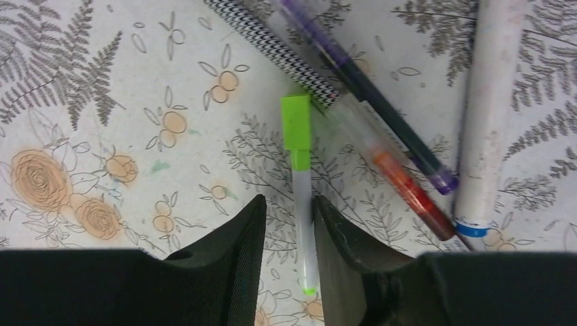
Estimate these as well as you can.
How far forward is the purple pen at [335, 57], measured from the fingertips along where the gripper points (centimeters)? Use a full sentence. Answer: Depth-wise, along the approach, the purple pen at [335, 57] lies in front of the fingers by 3.4 cm.
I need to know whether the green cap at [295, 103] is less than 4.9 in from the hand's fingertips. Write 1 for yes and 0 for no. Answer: 1
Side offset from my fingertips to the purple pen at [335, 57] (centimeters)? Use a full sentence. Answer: The side-to-side move that centers the gripper on the purple pen at [335, 57] is 2.0 cm right.
